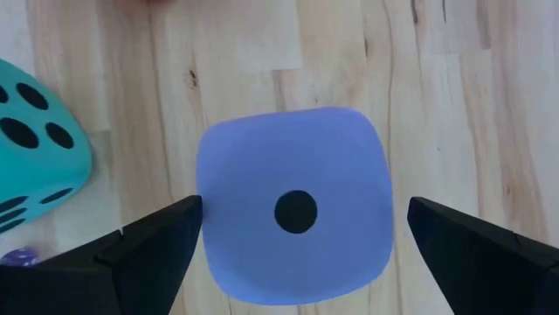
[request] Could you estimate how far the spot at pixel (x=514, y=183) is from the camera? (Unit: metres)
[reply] From where the picture was taken, the spot at pixel (x=514, y=183) is about 0.200 m away.
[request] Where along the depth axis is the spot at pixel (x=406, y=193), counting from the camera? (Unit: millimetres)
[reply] Seen from the camera, the spot at pixel (x=406, y=193) lies at a depth of 197 mm.
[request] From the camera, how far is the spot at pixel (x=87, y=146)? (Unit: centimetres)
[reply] The camera is separated from the spot at pixel (x=87, y=146) by 17.9 cm.
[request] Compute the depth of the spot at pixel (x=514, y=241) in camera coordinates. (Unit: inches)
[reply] The spot at pixel (x=514, y=241) is at a depth of 2.7 in.
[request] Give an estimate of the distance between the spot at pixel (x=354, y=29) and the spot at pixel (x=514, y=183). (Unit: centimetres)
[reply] The distance separating the spot at pixel (x=354, y=29) and the spot at pixel (x=514, y=183) is roughly 15.6 cm.
